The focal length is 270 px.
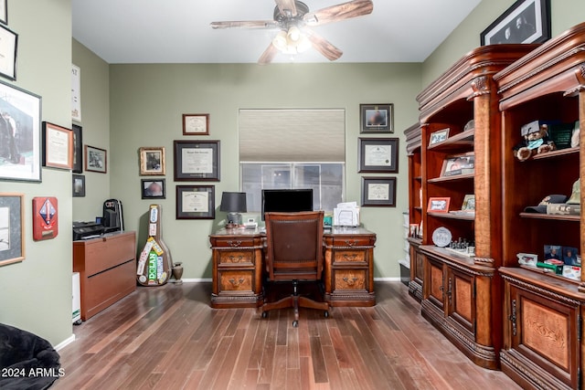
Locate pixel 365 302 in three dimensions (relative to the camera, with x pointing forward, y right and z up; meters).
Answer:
(2.95, 0.78, -1.16)

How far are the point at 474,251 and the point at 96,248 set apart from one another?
3.44 meters

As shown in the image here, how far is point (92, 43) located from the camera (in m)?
3.36

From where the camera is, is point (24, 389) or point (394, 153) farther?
point (394, 153)

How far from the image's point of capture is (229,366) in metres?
1.93

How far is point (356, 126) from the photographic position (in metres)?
3.88

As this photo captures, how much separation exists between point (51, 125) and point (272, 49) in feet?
6.36

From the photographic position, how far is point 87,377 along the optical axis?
182 cm

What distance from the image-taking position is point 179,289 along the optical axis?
3564 mm

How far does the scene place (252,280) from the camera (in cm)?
299

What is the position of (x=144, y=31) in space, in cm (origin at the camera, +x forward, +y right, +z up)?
(313, -168, 187)

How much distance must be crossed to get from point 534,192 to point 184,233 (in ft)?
12.4

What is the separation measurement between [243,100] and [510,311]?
3.62m

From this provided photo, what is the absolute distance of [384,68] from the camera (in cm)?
387

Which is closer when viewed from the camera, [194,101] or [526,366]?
[526,366]

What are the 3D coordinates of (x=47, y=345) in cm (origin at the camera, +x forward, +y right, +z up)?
(156, -139, -85)

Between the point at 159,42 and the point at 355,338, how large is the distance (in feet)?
12.7

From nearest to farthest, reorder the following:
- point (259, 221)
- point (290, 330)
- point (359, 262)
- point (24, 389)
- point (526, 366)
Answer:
1. point (24, 389)
2. point (526, 366)
3. point (290, 330)
4. point (359, 262)
5. point (259, 221)

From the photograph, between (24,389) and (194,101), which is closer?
(24,389)

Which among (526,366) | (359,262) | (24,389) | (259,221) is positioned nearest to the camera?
(24,389)

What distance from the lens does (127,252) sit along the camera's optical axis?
335 cm

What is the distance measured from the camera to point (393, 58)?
3.77 metres

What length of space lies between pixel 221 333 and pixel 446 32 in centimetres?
400
